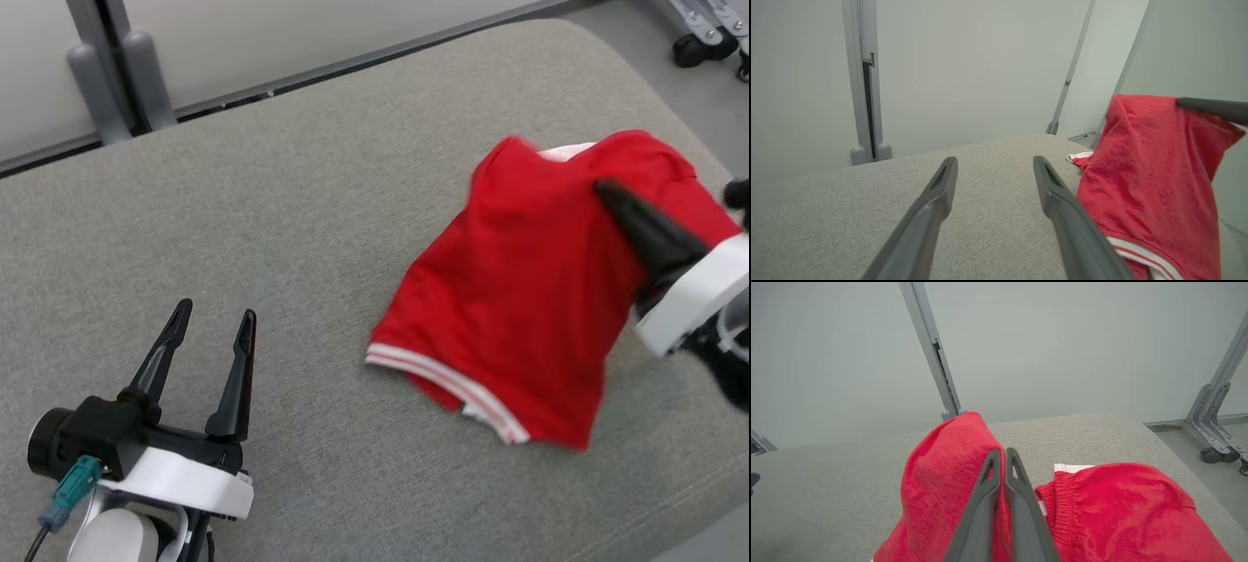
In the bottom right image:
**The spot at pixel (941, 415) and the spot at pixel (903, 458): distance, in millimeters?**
approx. 385 mm

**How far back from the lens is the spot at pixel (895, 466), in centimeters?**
approx. 33.9 cm

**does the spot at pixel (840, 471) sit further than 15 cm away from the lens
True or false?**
true

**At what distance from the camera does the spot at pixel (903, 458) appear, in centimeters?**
approx. 35.7 cm

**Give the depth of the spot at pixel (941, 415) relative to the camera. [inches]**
approx. 28.7 in

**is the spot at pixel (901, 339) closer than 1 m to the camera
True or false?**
true

